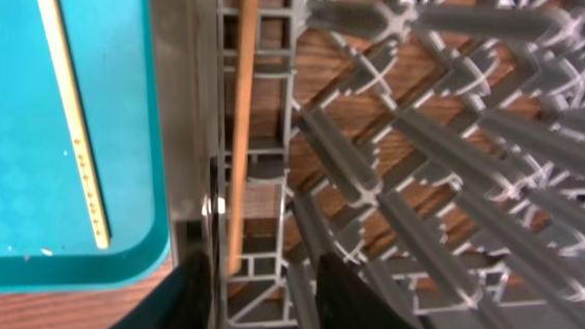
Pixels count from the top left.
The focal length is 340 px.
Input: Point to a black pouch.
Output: Black pouch not visible.
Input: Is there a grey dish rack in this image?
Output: Yes.
